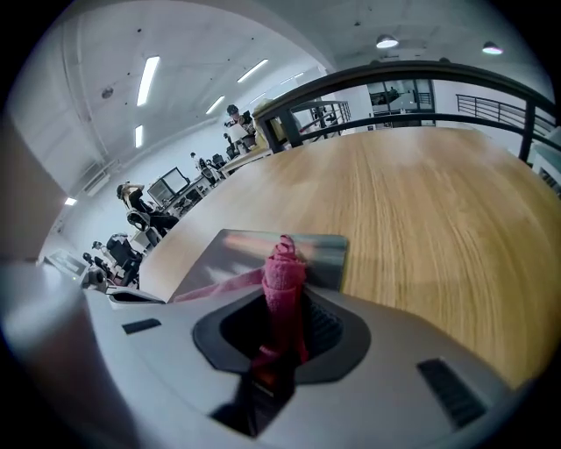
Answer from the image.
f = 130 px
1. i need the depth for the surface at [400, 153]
Estimated at 21.4 cm.
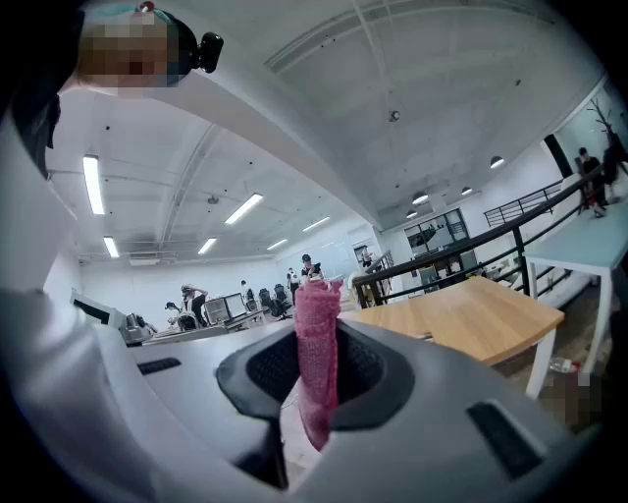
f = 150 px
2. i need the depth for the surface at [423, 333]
Estimated at 53.3 cm.
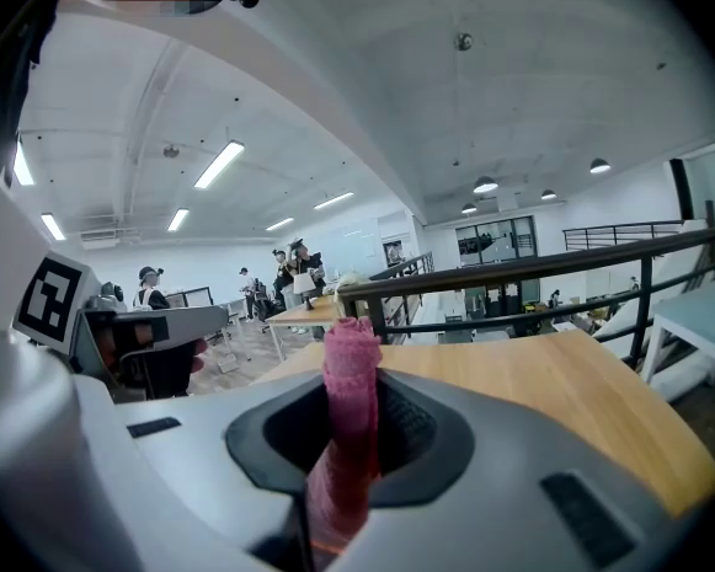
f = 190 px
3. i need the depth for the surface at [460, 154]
Estimated at 340.3 cm.
